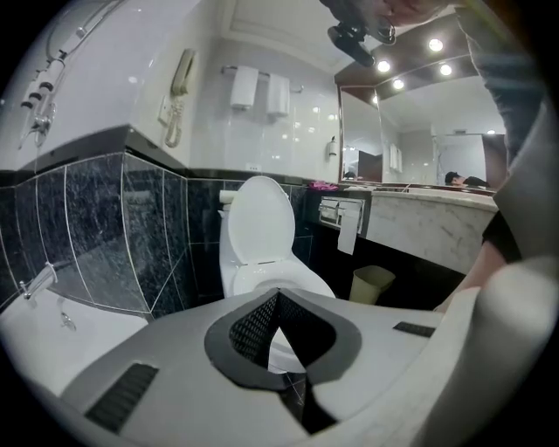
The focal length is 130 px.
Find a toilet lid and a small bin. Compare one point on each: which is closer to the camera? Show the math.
Toilet lid: pixel (260, 229), depth ≈ 66.5 cm
Small bin: pixel (373, 279), depth ≈ 79.0 cm
Depths: 66.5 < 79.0
Closer to the camera: toilet lid
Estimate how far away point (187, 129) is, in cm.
54.3
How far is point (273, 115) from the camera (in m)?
0.728
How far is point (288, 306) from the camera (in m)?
0.087
